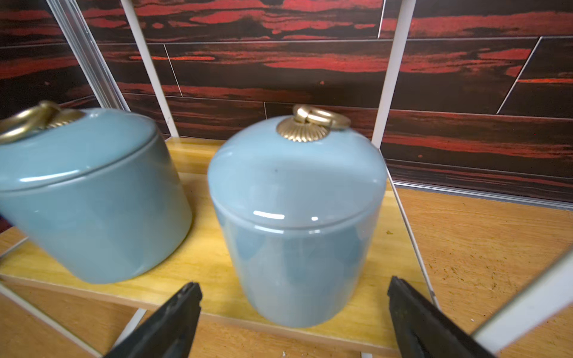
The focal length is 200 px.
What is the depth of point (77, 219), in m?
0.096
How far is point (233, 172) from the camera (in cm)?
7.2
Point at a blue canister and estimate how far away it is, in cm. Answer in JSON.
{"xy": [92, 194], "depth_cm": 9.4}
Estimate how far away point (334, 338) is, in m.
0.103
